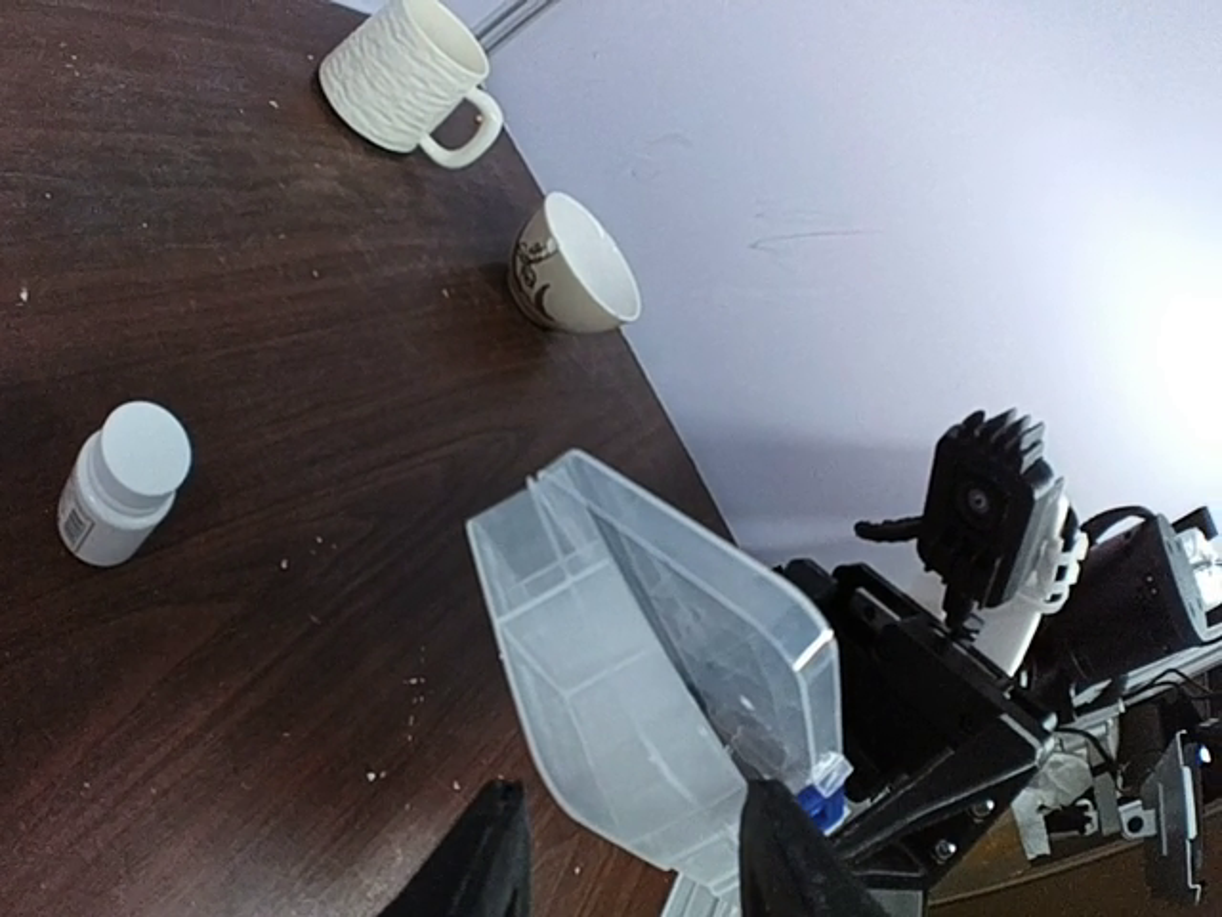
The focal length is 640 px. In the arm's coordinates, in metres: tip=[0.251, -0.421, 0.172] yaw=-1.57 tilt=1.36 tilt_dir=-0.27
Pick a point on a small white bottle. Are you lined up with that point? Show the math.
Small white bottle: at (128, 472)
Going straight down, the gripper lands at: (241, 848)
Gap right in the image ≈ -0.089 m
Gap up in the image ≈ 0.066 m
Image right, in the arm's axes = (cos(yaw), sin(yaw)) = (cos(-1.57), sin(-1.57)) = (0.001, -1.000)
Image up, in the arm's axes = (-sin(yaw), cos(yaw)) = (1.000, 0.001)
Move = gap right × image right + gap up × image up = -0.089 × (0.001, -1.000) + 0.066 × (1.000, 0.001) = (0.066, 0.089) m
Target = tip + move = (0.251, -0.421) + (0.066, 0.089) = (0.317, -0.332) m
Length of the move = √(0.066² + 0.089²) = 0.111 m
Lined up (within 0.02 m)? 0.111 ≥ 0.02, so no
